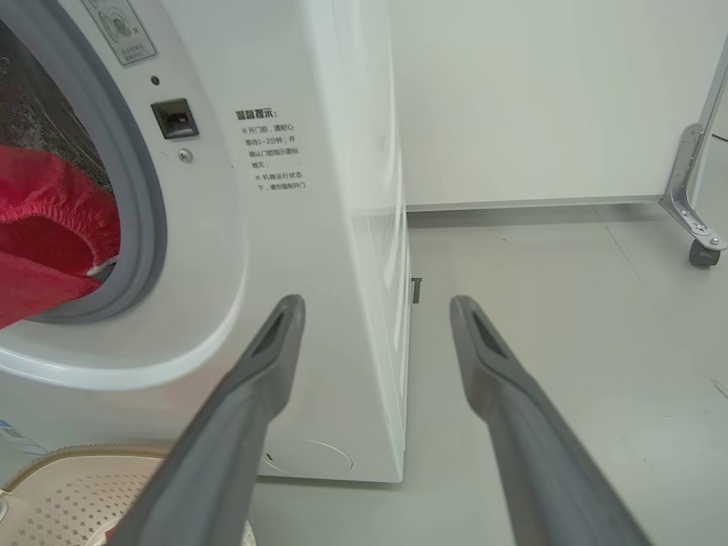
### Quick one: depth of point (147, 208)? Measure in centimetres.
25.6

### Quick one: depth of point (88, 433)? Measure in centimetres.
43.9

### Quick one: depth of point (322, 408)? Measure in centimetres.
35.4

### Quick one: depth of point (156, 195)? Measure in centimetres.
25.2

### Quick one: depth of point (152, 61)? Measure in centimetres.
20.3

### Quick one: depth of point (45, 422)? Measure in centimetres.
43.9

